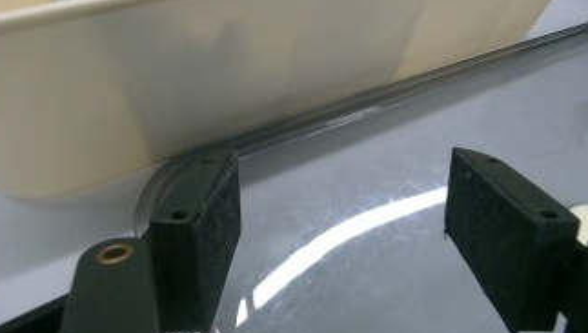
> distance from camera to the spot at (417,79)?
0.191 meters.
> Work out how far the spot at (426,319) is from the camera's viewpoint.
0.129 meters.
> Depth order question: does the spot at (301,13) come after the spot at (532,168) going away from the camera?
No.
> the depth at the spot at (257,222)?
0.146 meters.
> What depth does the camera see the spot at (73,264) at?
0.134 meters.
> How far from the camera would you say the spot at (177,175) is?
0.152 meters.
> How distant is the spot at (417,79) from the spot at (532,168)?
0.065 meters.
